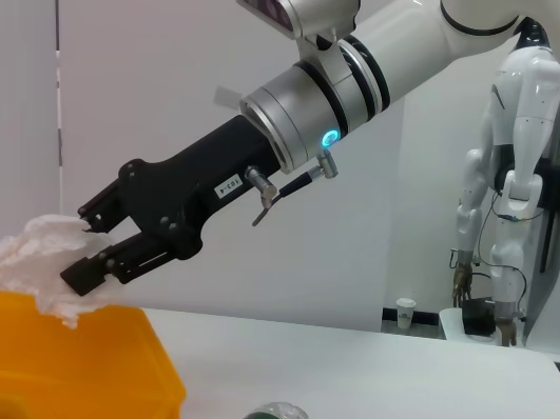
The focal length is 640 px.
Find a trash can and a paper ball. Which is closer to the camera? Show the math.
Trash can: at (85, 395), depth ≈ 46.3 cm
Paper ball: at (37, 264), depth ≈ 42.1 cm
Comparison: 42.1 < 46.3
Closer to the camera: paper ball
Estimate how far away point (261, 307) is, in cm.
79.5
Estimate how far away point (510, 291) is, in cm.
180.4
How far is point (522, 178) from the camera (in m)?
1.760
